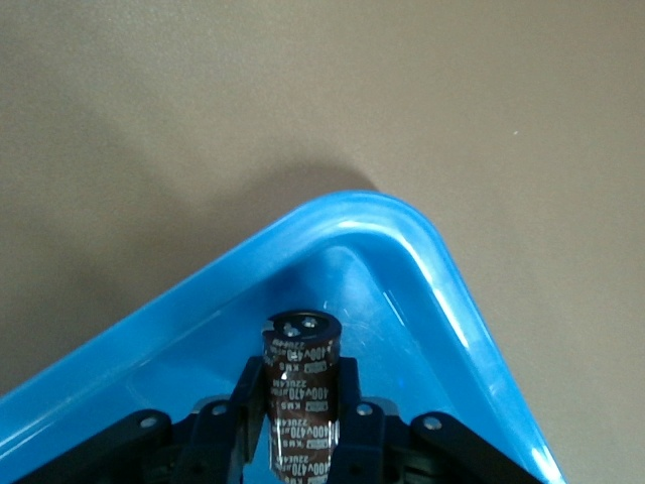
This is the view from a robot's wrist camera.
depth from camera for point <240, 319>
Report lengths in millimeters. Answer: 155
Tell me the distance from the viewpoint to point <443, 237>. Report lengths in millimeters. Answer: 165
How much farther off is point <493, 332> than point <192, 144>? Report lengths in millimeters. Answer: 44
